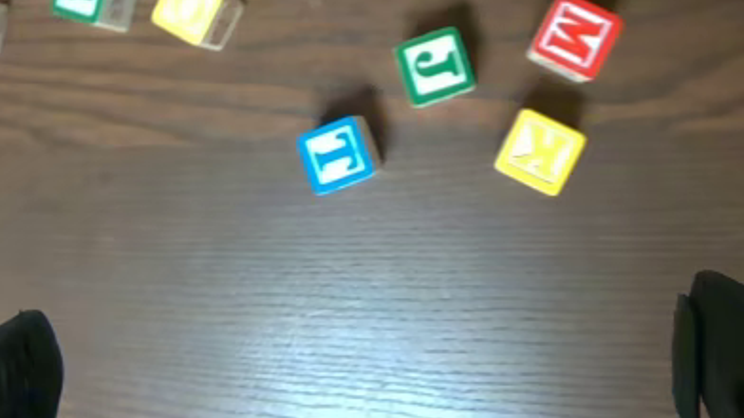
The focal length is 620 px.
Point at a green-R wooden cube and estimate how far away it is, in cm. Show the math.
Pixel: (435, 63)
Edges: (402, 78), (467, 56)
Size in pixels = sqrt((467 - 402)^2 + (78 - 56)^2) = 69 px
Real size: about 3.1 cm
Depth = focal length * real size / size in pixels = 620 * 3.1 / 69 = 27.9 cm
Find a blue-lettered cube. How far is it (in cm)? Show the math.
Pixel: (338, 149)
Edges: (328, 123), (349, 185)
Size in pixels = sqrt((349 - 328)^2 + (185 - 123)^2) = 65 px
Real size: about 3.1 cm
Depth = focal length * real size / size in pixels = 620 * 3.1 / 65 = 29.6 cm
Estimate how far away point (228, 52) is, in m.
0.336
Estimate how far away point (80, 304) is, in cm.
35.6
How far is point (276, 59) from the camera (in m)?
0.330
